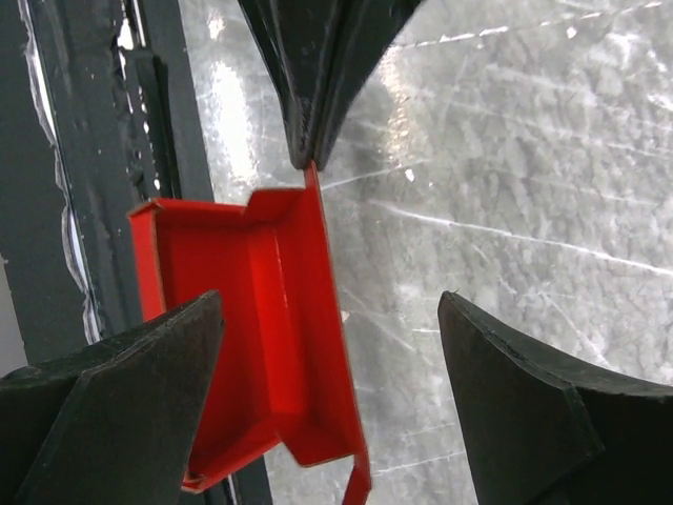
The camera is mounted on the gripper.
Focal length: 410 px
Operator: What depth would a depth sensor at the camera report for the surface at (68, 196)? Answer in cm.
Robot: approximately 27.7cm
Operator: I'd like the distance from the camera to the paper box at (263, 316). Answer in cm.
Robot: approximately 24.4cm
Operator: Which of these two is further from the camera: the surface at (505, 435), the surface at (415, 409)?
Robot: the surface at (415, 409)
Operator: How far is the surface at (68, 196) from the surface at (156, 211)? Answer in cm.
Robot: approximately 13.5cm
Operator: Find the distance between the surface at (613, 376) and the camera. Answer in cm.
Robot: approximately 7.7cm
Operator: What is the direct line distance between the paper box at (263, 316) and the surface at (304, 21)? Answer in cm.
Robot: approximately 17.4cm
